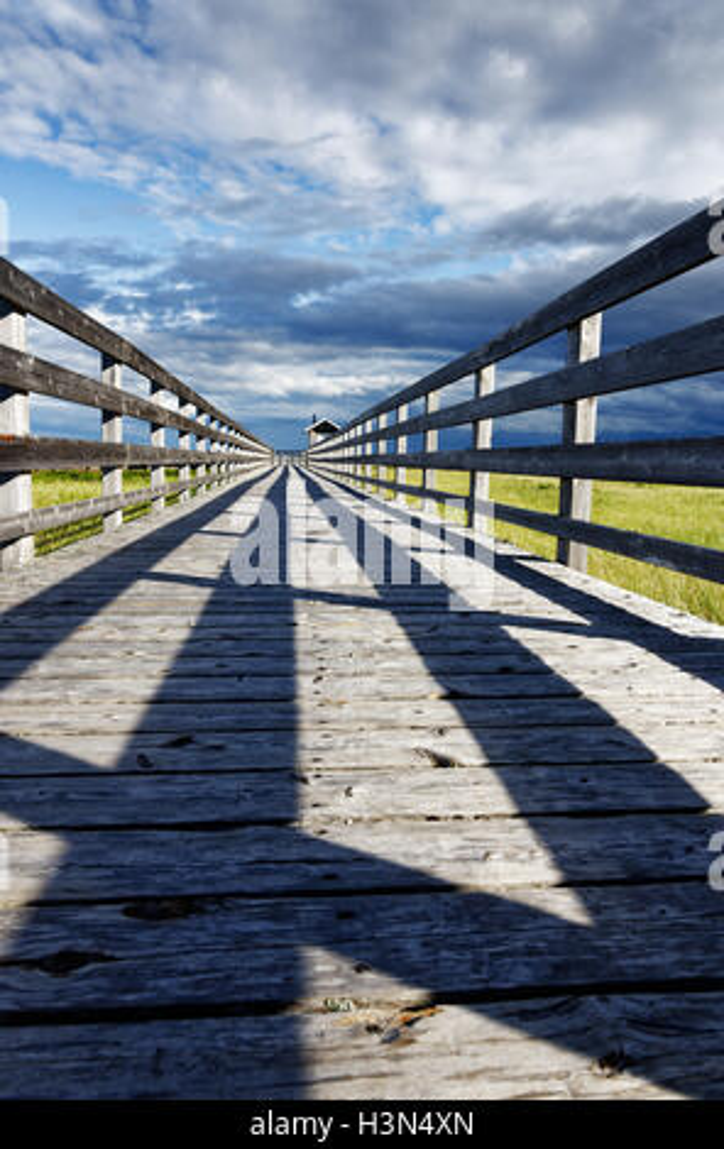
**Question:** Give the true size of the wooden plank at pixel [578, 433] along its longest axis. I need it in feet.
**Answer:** I'd guess 3.2 feet.

